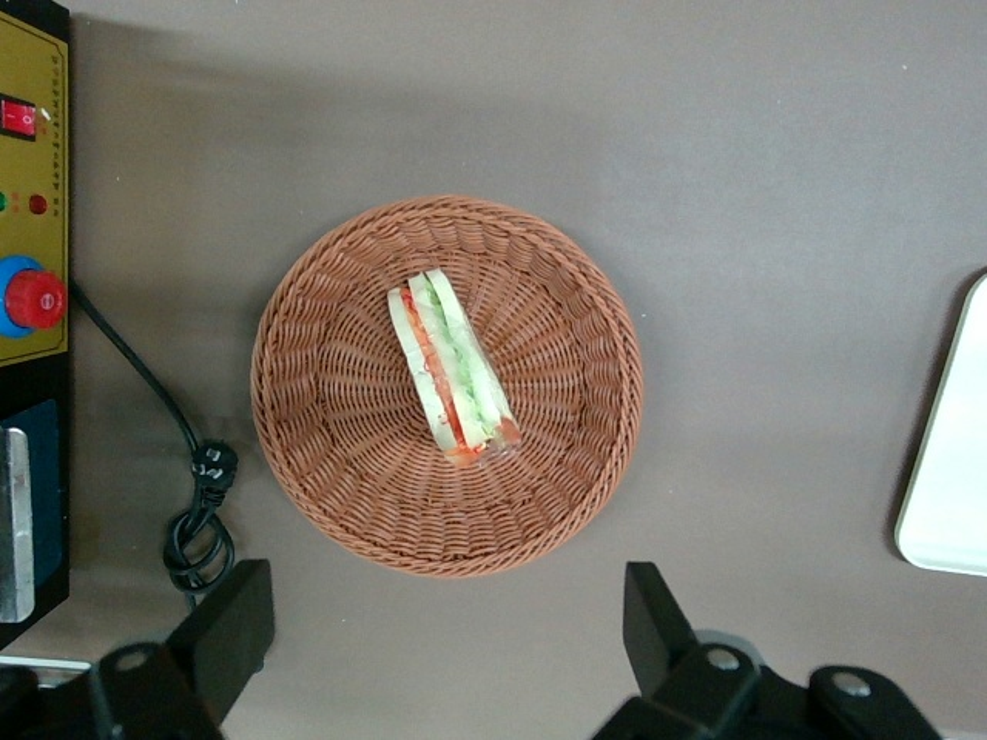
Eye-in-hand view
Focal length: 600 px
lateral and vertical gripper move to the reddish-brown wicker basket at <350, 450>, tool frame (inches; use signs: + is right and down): (-4.3, 2.5)
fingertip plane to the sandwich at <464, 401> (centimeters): 22.3
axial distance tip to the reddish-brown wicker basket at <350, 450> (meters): 0.332
